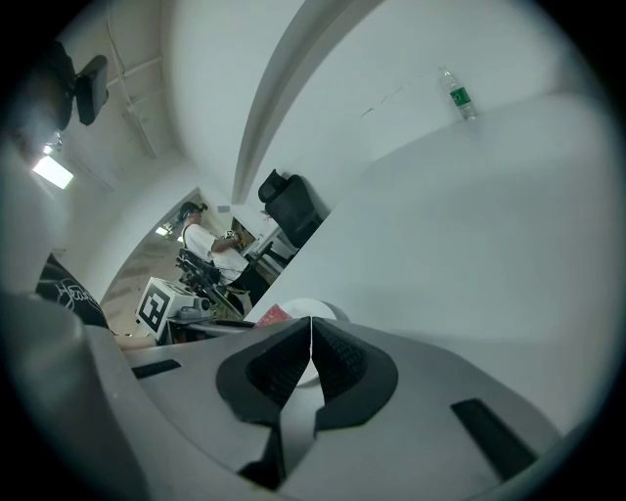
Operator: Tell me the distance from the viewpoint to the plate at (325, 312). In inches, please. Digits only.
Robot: 6.9
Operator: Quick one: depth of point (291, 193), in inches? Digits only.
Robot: 45.4
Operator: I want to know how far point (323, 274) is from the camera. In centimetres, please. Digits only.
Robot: 27.1
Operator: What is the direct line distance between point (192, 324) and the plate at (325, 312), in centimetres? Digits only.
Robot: 17.2
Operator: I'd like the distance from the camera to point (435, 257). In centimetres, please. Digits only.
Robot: 13.2
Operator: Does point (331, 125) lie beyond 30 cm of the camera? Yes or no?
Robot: yes
